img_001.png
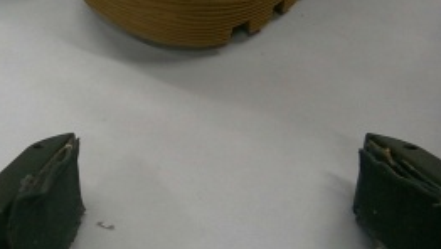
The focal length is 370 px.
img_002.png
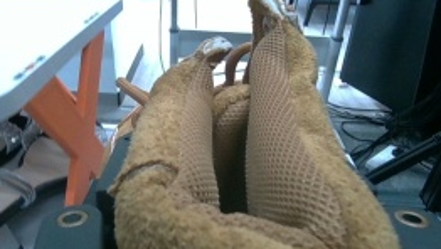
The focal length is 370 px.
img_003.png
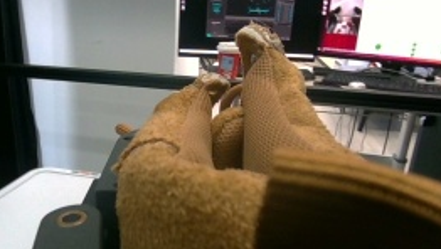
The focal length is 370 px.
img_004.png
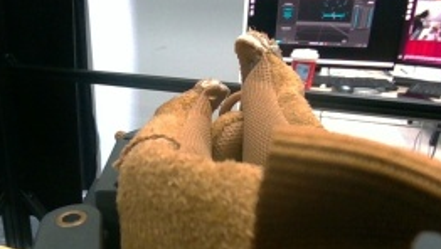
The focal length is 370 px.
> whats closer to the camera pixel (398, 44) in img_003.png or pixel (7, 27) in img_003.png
pixel (7, 27) in img_003.png
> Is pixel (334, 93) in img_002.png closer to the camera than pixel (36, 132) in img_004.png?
no
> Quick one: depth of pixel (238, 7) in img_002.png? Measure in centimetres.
186 centimeters
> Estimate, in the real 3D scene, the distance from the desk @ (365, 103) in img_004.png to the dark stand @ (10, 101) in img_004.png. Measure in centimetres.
120 centimeters
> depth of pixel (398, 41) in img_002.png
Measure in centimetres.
156 centimeters
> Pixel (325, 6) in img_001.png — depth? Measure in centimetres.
16 centimeters
